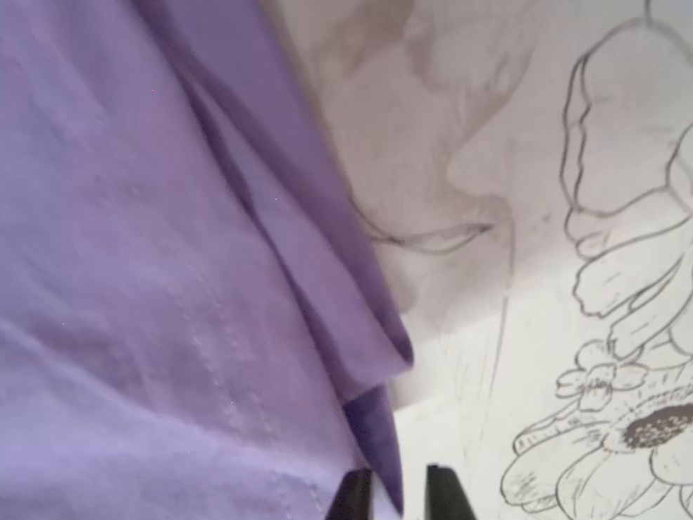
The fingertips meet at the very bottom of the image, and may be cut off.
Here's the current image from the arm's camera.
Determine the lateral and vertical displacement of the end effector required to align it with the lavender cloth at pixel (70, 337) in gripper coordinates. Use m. 0.060 metres to the left; 0.033 metres up
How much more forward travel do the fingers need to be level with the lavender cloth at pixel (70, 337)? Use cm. 0.6 centimetres
